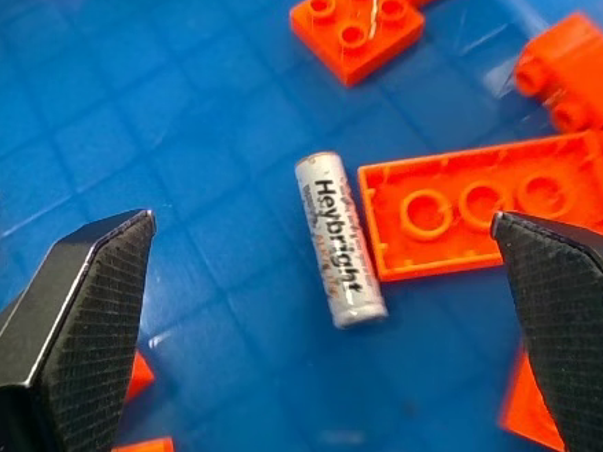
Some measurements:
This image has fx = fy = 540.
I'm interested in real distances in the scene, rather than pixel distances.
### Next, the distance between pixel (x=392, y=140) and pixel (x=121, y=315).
Straight line: 0.102 m.

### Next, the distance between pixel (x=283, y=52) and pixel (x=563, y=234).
Straight line: 0.112 m.

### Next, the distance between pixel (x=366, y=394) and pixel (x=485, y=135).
Straight line: 0.079 m.

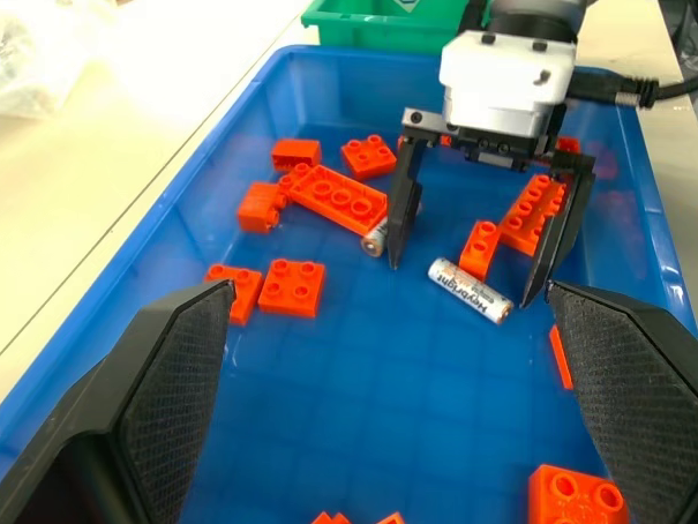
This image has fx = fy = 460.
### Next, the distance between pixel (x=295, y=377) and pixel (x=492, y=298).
Straight line: 0.104 m.

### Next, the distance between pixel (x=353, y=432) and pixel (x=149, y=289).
Straight line: 0.113 m.

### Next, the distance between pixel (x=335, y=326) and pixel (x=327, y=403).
Straight line: 0.041 m.

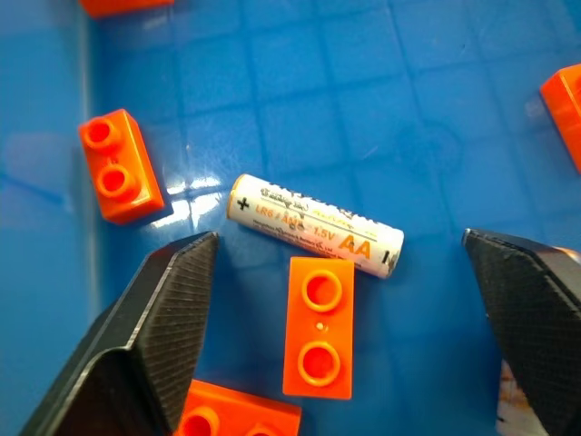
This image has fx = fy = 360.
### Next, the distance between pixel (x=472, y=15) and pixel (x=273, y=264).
Straight line: 0.114 m.

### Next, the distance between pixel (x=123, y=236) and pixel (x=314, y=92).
Straight line: 0.079 m.

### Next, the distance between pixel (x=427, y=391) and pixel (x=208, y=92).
Straight line: 0.116 m.

